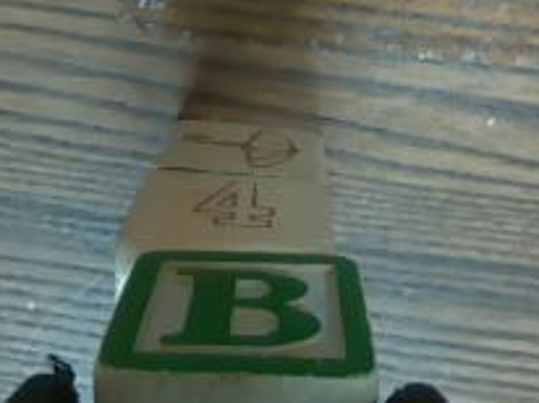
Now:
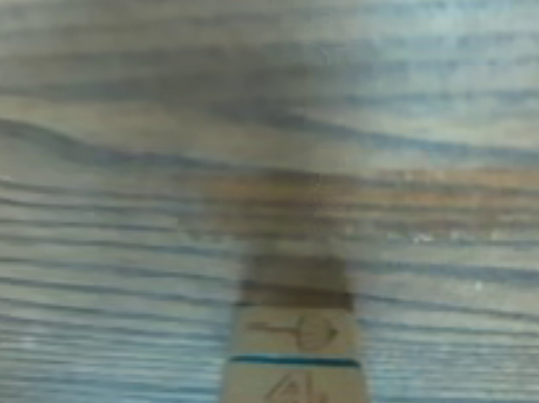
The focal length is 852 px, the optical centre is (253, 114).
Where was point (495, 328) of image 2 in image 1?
[504, 177]
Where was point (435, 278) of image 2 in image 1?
[439, 109]
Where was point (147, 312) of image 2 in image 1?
[77, 120]
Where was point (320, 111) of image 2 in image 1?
out of view
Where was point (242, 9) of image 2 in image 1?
out of view
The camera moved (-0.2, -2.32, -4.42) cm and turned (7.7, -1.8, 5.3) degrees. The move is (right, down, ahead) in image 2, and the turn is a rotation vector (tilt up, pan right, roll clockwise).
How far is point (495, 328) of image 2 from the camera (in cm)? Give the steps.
In image 1: (504, 177)
Lens distortion: small
Corrected for the turn = (504, 177) rotated by (-7.7, 1.8, -5.3) degrees = (548, 269)
Shift in y = 269 − 328 = -59 px
Pixels from centre = 269 − 114 = 155 px
Depth = (focal length × move down − pixels from centre × move ahead) / shift = (852 × (-2.32) − 155 × (-4.42)) / (-59) = (-1976.64 − (-685.1)) / (-59) = -1291.54 / (-59) = 21.9 cm
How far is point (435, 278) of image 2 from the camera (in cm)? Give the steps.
In image 1: (439, 109)
Lens distortion: small
Corrected for the turn = (439, 109) rotated by (-7.7, 1.8, -5.3) degrees = (473, 206)
Shift in y = 206 − 278 = -72 px
Pixels from centre = 206 − 114 = 92 px
Depth = (focal length × move down − pixels from centre × move ahead) / shift = (852 × (-2.32) − 92 × (-4.42)) / (-72) = (-1976.64 − (-406.64)) / (-72) = -1570 / (-72) = 21.8 cm
